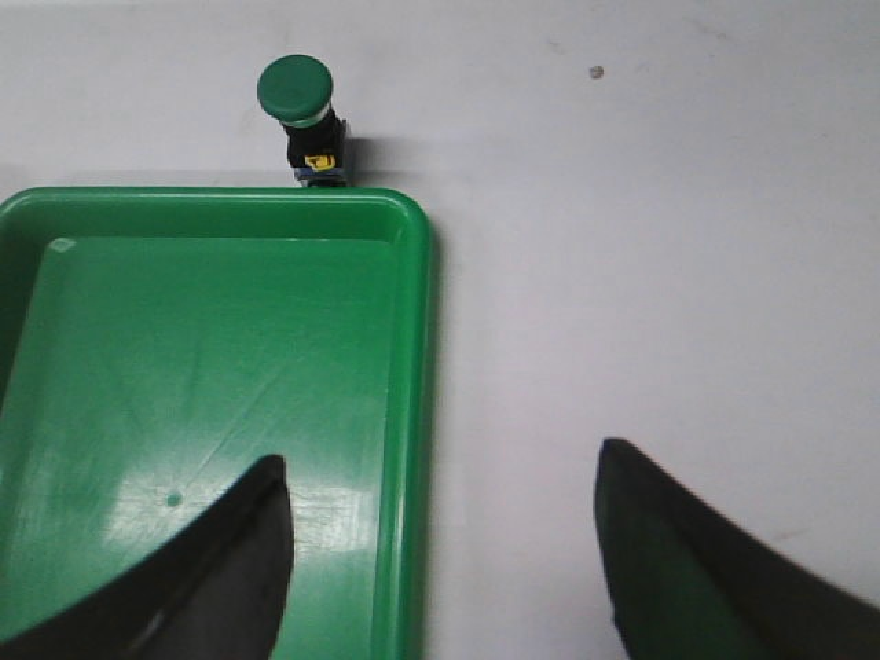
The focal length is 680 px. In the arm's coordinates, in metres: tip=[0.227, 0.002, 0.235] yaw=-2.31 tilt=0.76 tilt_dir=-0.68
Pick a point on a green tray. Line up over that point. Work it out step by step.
Green tray: pixel (413, 411)
Spot straight below the gripper: (483, 565)
Error right in the image ≈ -0.031 m
Error up in the image ≈ 0.069 m
Image right, in the arm's axes = (cos(yaw), sin(yaw)) = (cos(-2.31), sin(-2.31)) = (-0.674, -0.739)
Image up, in the arm's axes = (-sin(yaw), cos(yaw)) = (0.739, -0.674)
Move = error right × image right + error up × image up = -0.031 × (-0.674, -0.739) + 0.069 × (0.739, -0.674) = (0.072, -0.024) m
New position = tip + move = (0.227, 0.002) + (0.072, -0.024) = (0.299, -0.022) m
Length of the move = √(0.072² + (-0.024)²) = 0.076 m
Lined up already (within 0.02 m)? 0.076 ≥ 0.02, so no
